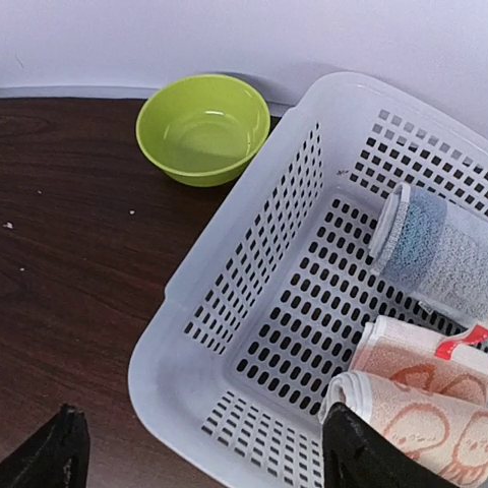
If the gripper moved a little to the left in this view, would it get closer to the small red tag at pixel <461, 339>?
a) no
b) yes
a) no
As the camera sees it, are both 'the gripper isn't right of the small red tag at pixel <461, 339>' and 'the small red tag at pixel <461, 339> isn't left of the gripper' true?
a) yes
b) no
a) yes
